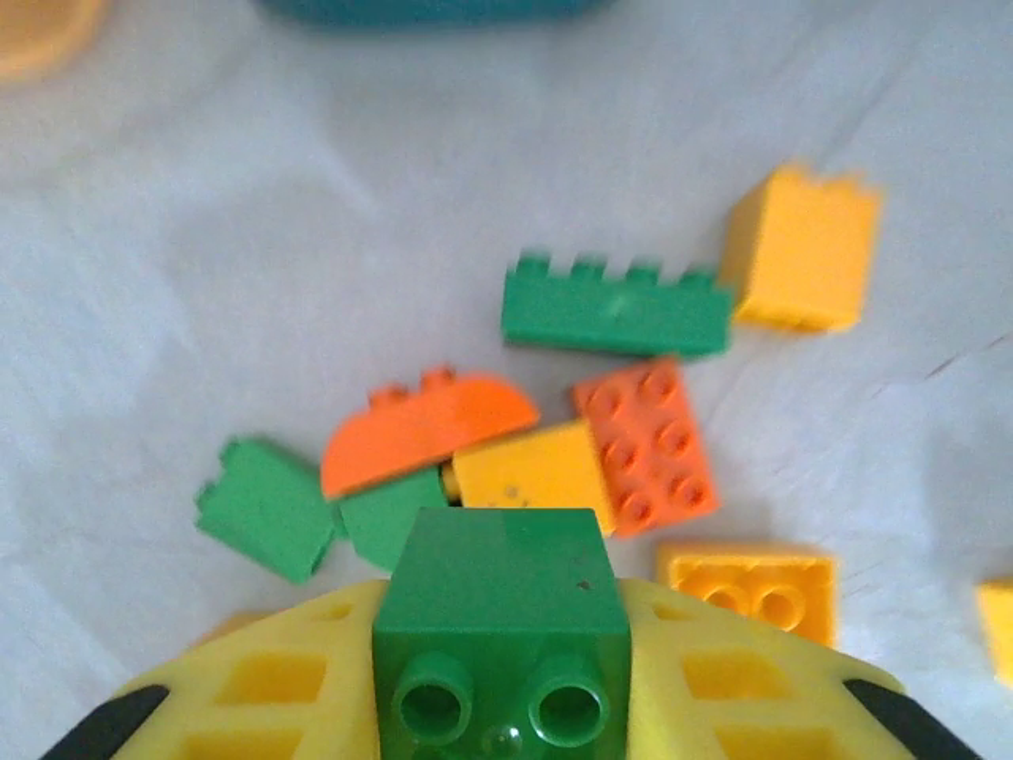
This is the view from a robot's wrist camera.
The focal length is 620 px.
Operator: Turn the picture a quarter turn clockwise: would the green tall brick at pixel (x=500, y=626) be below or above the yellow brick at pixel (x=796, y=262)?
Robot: Above.
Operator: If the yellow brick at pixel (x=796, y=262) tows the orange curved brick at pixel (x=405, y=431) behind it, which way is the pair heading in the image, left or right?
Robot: Right.
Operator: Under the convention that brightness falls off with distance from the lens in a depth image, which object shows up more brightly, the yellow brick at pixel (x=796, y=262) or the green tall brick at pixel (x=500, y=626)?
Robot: The green tall brick.
